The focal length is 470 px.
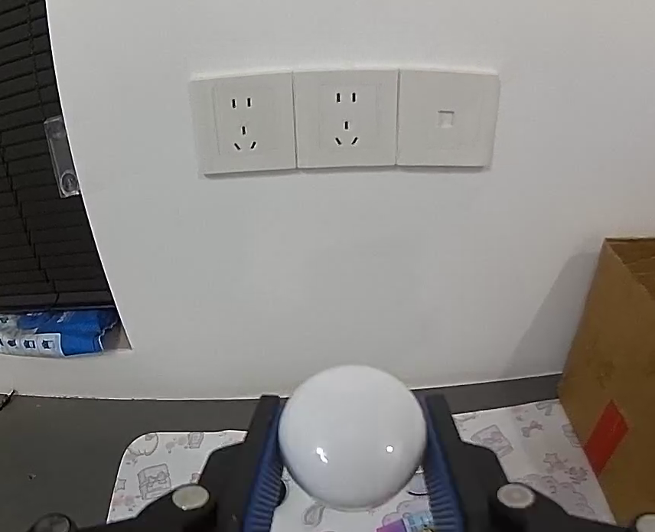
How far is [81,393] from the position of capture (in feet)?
1.815

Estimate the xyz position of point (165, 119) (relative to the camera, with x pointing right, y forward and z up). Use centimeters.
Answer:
(-13.9, 37.2, 12.6)

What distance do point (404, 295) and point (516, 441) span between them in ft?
0.705

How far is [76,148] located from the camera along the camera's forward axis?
37.9cm

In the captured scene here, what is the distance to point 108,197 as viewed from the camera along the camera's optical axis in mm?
408

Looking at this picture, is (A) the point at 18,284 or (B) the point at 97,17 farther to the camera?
(A) the point at 18,284

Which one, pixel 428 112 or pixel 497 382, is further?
pixel 497 382

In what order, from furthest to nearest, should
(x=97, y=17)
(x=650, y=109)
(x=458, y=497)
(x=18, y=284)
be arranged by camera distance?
(x=18, y=284)
(x=650, y=109)
(x=97, y=17)
(x=458, y=497)

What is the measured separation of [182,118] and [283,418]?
331 millimetres

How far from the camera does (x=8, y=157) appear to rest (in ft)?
1.374

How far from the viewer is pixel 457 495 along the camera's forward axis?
7.5 cm

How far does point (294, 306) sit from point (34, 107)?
0.346 meters

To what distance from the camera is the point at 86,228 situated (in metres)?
0.470

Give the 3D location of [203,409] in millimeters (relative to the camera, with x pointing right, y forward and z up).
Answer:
(-153, 544, -174)

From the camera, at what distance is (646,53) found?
1.105 ft

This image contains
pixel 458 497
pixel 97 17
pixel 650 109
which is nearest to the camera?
pixel 458 497

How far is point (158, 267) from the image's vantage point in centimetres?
45.2

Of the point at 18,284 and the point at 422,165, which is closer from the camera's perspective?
the point at 422,165

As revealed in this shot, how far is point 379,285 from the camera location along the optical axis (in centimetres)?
47.3

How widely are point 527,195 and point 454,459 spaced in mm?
390

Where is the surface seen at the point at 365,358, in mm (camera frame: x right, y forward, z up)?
(43, 529, -106)

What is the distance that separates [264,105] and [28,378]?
48.6 centimetres

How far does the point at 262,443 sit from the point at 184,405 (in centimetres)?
50.3
